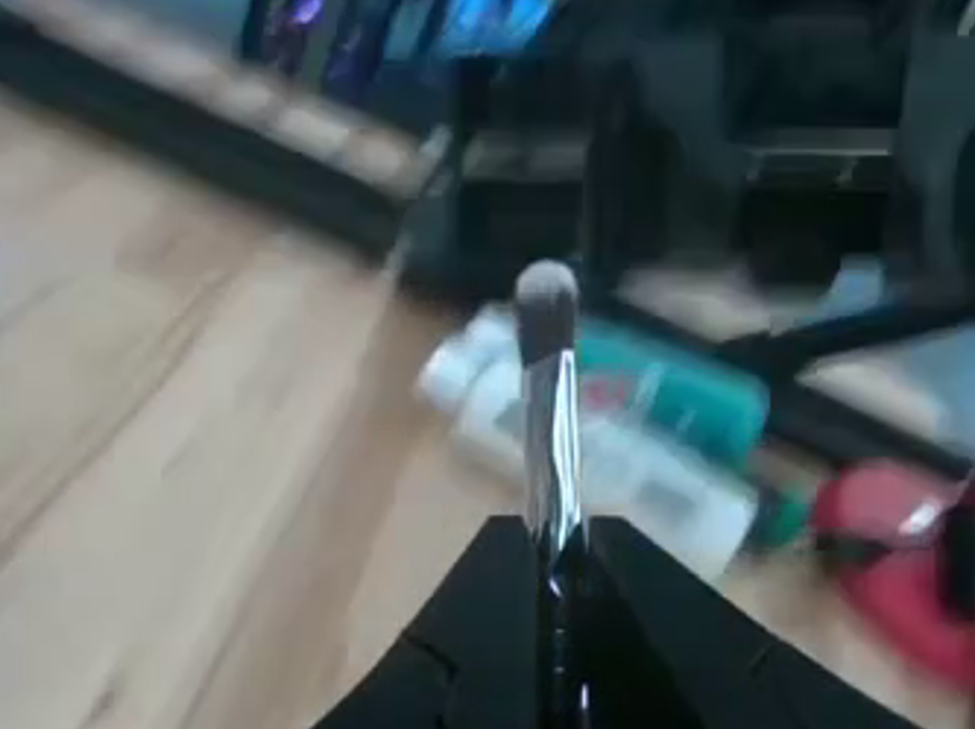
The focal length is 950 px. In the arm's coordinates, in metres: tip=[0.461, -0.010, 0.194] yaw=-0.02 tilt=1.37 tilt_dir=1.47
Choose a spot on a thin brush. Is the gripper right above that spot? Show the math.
Thin brush: pixel (543, 288)
Where the gripper would land: below the picture
Gap right in the picture ≈ -0.012 m
Gap up in the picture ≈ 0.021 m
Picture right, in the arm's axes = (cos(yaw), sin(yaw)) = (cos(-0.02), sin(-0.02)) = (1.000, -0.020)
Picture up, in the arm's axes = (-sin(yaw), cos(yaw)) = (0.020, 1.000)
Move = gap right · picture right + gap up · picture up = -0.012 · (1.000, -0.020) + 0.021 · (0.020, 1.000) = (-0.012, 0.021) m
Goal = tip + move = (0.461, -0.010) + (-0.012, 0.021) = (0.449, 0.011) m
Distance to move = √((-0.012)² + 0.021²) = 0.024 m
Lined up (within 0.02 m)? 0.024 ≥ 0.02, so no
